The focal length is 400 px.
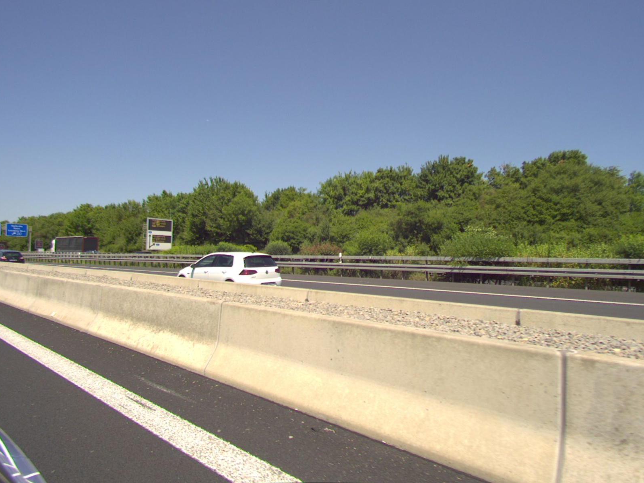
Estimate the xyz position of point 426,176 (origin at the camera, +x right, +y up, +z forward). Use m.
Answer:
(13.17, 8.00, 50.99)

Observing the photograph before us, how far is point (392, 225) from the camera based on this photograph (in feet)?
151

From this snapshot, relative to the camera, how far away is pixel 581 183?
38165mm

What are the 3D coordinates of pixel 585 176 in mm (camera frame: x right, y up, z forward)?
(25678, 6192, 39414)

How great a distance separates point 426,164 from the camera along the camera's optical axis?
169ft

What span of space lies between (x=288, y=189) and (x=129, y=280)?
60607mm

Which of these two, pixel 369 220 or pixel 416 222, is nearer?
pixel 416 222

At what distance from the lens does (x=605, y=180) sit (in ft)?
129

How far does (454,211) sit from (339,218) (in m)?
15.7

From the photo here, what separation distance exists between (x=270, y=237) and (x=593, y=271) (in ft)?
148

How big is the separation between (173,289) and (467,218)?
37576 mm

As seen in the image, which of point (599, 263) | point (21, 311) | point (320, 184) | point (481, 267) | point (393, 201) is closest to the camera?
point (21, 311)

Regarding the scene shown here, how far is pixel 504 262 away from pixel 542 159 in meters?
37.6

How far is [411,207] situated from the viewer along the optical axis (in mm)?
47451

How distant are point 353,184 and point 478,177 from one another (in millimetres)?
17843

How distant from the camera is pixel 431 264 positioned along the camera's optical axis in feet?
65.1

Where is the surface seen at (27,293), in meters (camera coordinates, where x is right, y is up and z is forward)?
(-7.12, -1.22, 9.62)

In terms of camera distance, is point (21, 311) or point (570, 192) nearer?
point (21, 311)

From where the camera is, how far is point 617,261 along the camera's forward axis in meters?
15.0

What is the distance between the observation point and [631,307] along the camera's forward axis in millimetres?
10356

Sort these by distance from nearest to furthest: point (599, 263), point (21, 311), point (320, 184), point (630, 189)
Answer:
point (21, 311), point (599, 263), point (630, 189), point (320, 184)

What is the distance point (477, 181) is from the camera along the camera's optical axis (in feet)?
159
